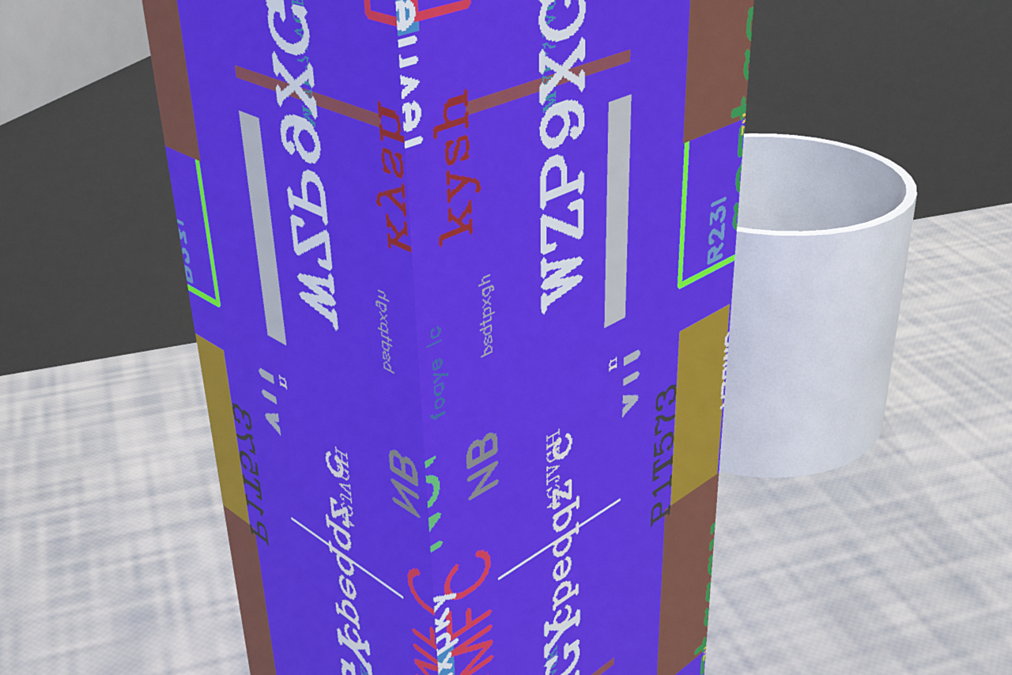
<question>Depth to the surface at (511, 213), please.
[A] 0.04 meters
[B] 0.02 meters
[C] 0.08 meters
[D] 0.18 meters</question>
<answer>[D]</answer>
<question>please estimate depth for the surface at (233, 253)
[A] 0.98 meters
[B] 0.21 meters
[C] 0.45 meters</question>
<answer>[B]</answer>
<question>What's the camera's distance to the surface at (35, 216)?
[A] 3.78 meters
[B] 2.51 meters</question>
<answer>[B]</answer>
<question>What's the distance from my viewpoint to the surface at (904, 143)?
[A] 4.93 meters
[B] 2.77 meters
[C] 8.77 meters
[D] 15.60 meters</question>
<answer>[B]</answer>
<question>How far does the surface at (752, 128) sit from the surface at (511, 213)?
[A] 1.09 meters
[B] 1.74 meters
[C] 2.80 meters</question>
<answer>[C]</answer>
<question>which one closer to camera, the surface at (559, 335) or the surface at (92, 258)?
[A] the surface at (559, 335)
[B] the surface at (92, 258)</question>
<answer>[A]</answer>
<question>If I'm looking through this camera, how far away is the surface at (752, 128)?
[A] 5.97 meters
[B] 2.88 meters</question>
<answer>[B]</answer>
